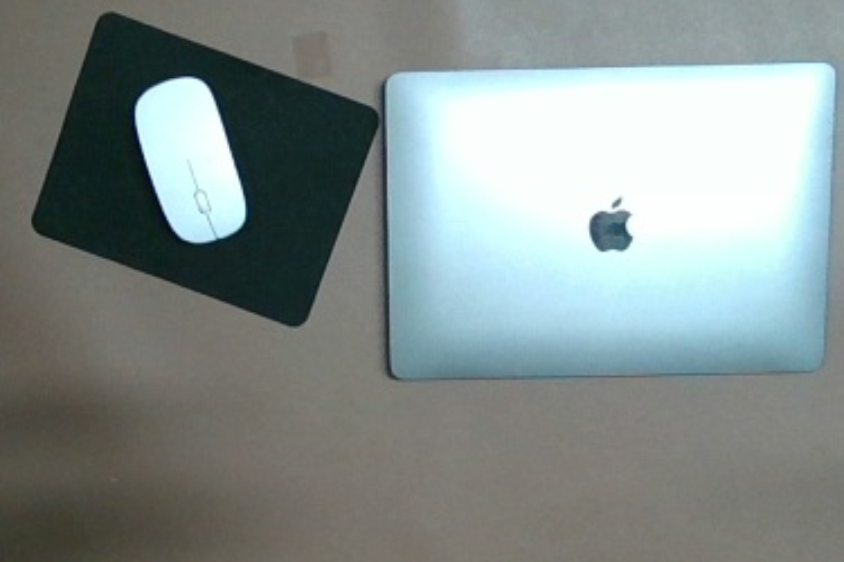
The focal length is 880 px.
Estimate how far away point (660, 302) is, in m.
0.60
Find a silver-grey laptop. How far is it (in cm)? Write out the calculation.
Pixel: (622, 219)
Edges: (387, 226), (828, 217)
Size in the image = √((828 − 387)² + (226 − 217)²) = 441 px
Actual size ≈ 30.2 cm
Depth = focal length × actual size / size in the image = 880 × 30.2 / 441 = 60.3 cm
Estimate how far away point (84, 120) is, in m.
0.61
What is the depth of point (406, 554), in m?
0.64
